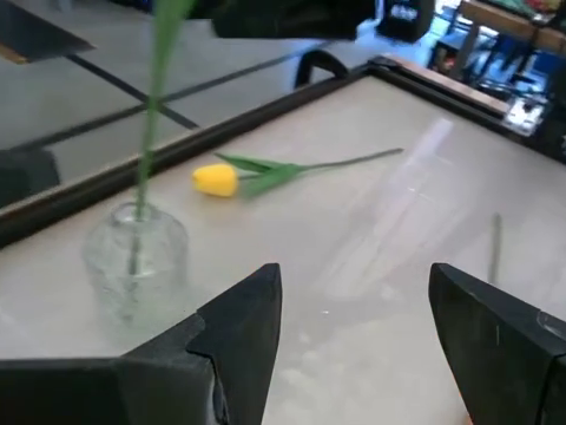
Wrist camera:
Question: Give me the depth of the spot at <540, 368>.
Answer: 0.06 meters

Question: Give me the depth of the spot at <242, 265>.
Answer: 0.37 meters

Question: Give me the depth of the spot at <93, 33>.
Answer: 2.77 meters

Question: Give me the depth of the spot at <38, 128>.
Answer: 1.94 meters

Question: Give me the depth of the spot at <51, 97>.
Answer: 2.14 meters

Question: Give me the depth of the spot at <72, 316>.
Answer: 0.31 meters

